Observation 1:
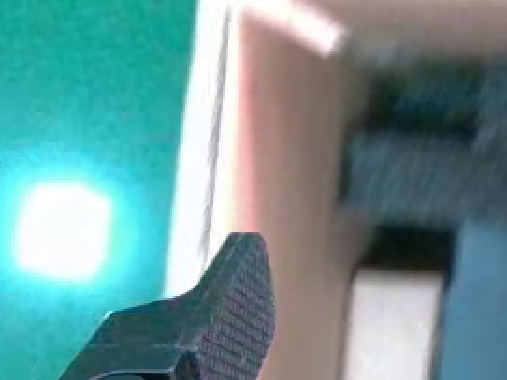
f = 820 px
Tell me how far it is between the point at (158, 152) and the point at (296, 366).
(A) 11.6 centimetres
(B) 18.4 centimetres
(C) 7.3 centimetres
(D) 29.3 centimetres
(B)
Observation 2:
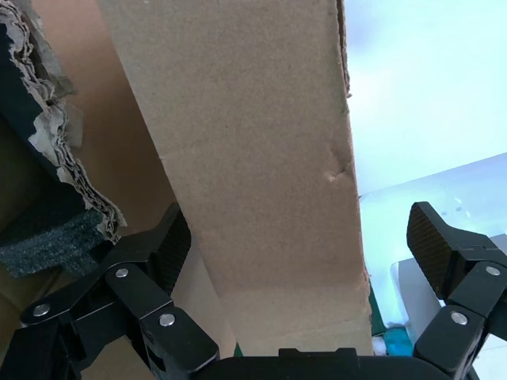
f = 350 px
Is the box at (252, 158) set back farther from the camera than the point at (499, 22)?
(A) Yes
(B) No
(B)
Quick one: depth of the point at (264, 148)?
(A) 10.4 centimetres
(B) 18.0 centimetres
(A)
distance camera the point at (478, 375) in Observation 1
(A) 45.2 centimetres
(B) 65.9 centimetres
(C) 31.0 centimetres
(A)
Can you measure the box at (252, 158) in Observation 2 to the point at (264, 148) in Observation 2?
0.5 centimetres.
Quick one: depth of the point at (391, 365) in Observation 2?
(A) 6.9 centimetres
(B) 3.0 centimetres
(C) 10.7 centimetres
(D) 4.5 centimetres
(A)
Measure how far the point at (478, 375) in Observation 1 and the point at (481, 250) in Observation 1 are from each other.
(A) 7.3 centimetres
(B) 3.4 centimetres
(A)
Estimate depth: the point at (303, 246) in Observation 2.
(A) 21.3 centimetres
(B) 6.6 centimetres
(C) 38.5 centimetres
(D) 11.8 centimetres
(D)
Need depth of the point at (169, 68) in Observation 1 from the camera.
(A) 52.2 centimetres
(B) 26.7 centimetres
(A)
